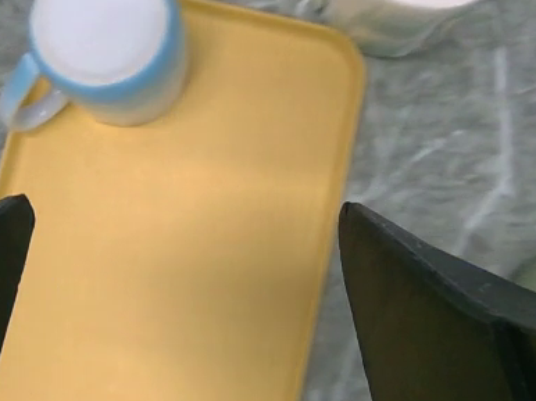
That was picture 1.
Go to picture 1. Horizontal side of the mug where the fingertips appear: right
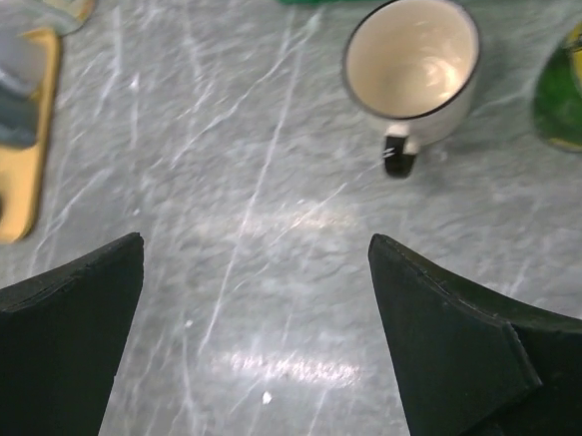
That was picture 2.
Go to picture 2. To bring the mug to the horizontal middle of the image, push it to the left.
